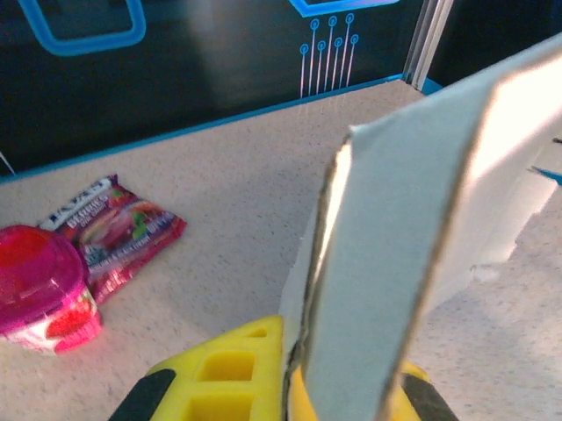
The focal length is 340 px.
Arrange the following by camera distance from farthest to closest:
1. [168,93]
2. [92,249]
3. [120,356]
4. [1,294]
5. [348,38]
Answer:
[348,38] > [168,93] > [92,249] > [120,356] > [1,294]

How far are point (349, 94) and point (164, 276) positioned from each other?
1.622 feet

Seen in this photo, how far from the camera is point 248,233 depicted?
0.433 metres

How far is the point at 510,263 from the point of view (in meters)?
0.411

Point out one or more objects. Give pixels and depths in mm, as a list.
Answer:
- folded card panel (395, 263): 50 mm

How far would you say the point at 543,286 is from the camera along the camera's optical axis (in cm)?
39.1

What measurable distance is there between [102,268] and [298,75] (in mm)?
474

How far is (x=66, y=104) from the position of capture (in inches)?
19.13

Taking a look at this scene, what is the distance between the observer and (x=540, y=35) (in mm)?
536

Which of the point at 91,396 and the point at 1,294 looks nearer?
the point at 1,294

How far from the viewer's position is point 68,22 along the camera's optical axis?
1.390 ft

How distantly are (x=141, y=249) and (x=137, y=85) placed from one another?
0.274m

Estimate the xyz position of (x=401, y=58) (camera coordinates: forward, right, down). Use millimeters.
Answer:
(733, 261, -328)

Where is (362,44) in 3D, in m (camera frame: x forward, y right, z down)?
(0.659, 0.158, -0.322)

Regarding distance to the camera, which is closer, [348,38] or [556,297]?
[556,297]

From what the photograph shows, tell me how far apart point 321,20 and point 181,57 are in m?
0.251

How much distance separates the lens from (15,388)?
0.308 meters

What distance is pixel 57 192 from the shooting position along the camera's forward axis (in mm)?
474
